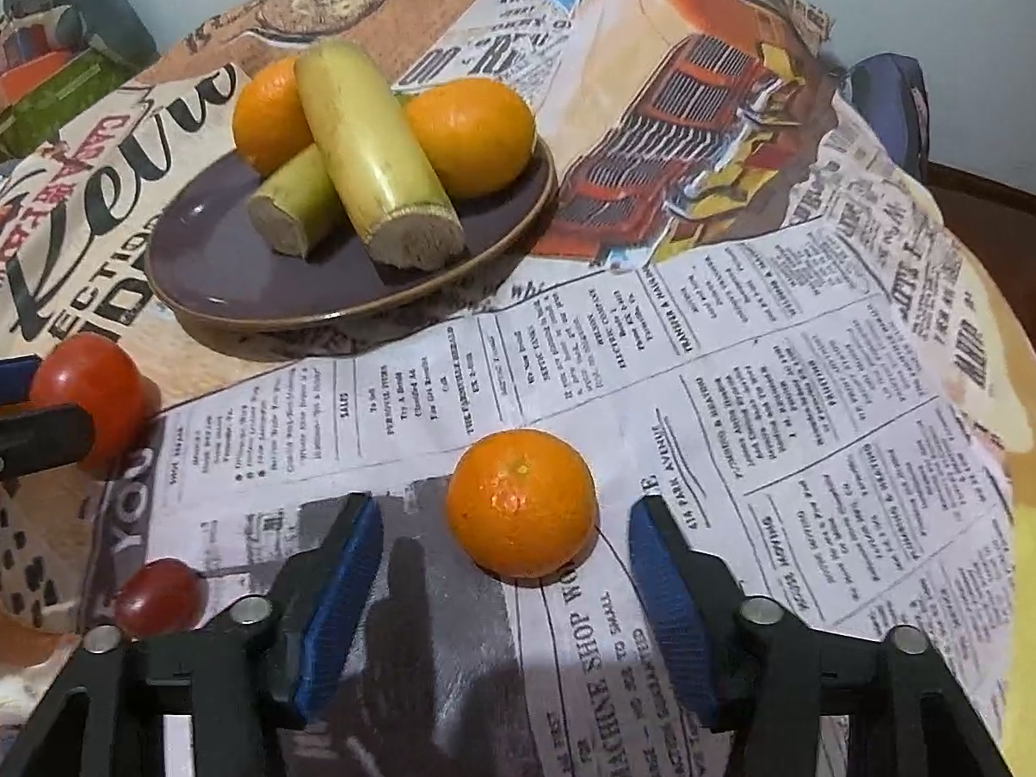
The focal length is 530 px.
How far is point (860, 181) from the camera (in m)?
0.215
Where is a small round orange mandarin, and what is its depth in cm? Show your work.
Location: (521, 502)
Edges: (509, 430), (533, 581)
Size in the image = √((533 − 509)² + (581 − 430)²) = 153 px
True size ≈ 3.7 cm
Depth = focal length × true size / size in the image = 530 × 3.7 / 153 = 12.8 cm
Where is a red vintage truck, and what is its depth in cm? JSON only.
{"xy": [697, 152], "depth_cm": 23.0}
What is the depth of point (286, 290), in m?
0.199
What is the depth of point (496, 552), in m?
0.119
